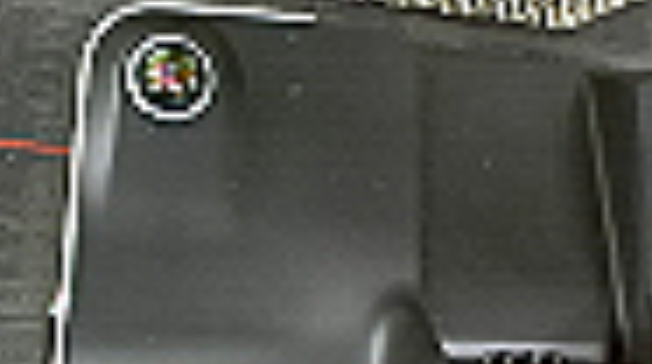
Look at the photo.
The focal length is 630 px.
Checking the surface at (438, 143) against the surface at (31, 332), the one with less depth is the surface at (438, 143).
Of the surface at (304, 38) and the surface at (45, 290), the camera is farther from the surface at (45, 290).
Taking depth into account, the surface at (304, 38) and the surface at (31, 332) are 41 cm apart.
The depth of the surface at (276, 311) is 41 cm.
From where the picture was taken, the surface at (150, 178) is about 39 cm away.
A string stretched from the surface at (150, 178) to the surface at (438, 143) would measure 23 cm.
